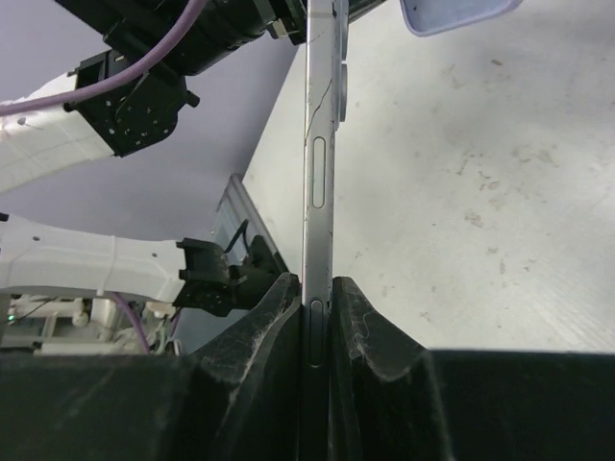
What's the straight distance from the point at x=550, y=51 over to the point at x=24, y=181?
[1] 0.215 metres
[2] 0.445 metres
[2]
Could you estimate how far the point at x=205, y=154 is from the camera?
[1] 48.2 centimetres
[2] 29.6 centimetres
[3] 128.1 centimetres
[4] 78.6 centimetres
[4]
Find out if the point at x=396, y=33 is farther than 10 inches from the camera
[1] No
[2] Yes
[2]
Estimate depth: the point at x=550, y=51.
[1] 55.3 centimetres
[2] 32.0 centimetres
[2]
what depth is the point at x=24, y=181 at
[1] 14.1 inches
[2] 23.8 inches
[1]
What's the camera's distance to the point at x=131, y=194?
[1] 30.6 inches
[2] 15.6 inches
[1]
